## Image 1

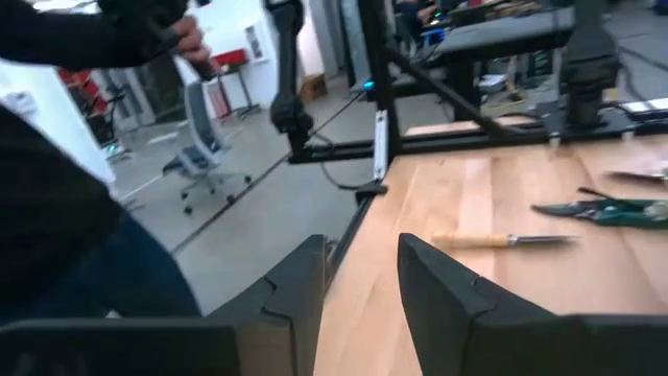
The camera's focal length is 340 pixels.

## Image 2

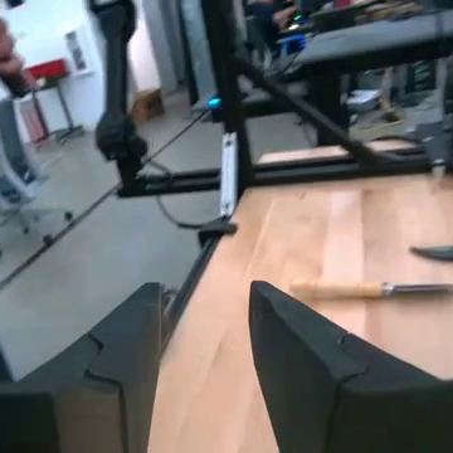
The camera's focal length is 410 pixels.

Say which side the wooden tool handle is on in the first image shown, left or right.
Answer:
right
